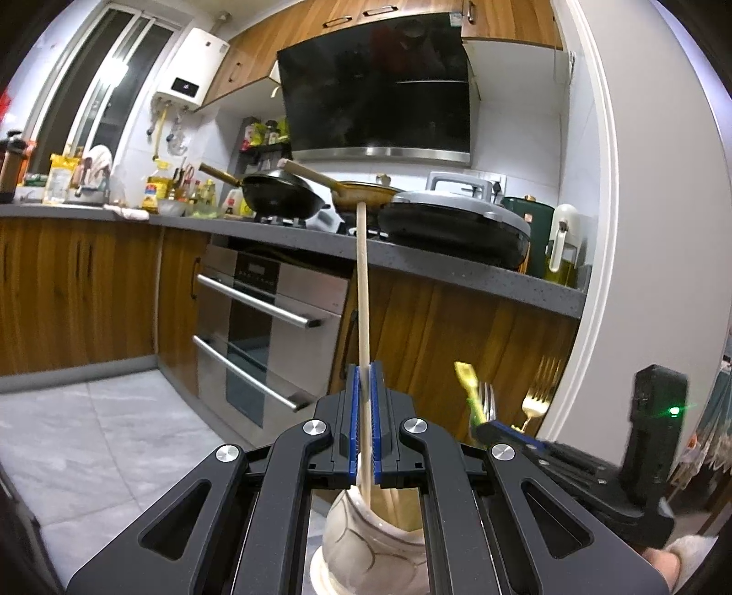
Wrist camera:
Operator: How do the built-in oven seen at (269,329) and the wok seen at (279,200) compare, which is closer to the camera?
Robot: The built-in oven.
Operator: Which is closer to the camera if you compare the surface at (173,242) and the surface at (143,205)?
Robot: The surface at (173,242).
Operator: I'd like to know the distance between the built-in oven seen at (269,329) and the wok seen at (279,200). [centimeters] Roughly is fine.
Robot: About 58 centimeters.
